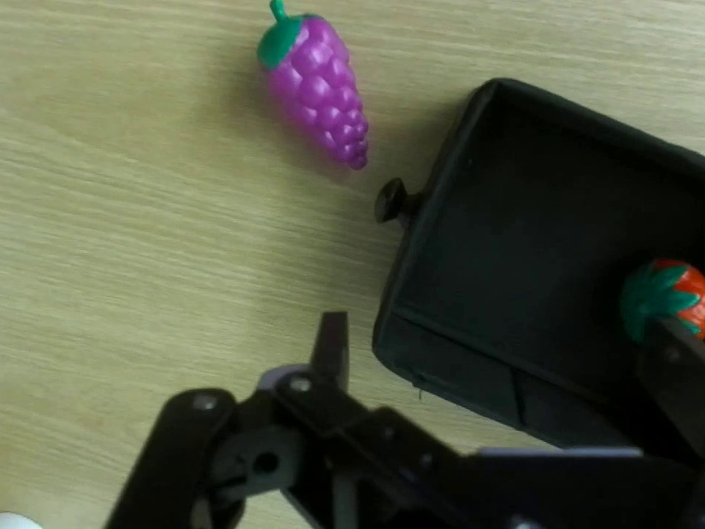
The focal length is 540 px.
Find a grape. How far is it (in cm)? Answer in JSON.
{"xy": [323, 96], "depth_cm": 24.9}
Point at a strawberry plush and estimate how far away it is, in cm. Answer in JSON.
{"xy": [676, 295], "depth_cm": 24.9}
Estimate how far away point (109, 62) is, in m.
0.297
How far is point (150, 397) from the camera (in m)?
0.353
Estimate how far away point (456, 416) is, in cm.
33.4
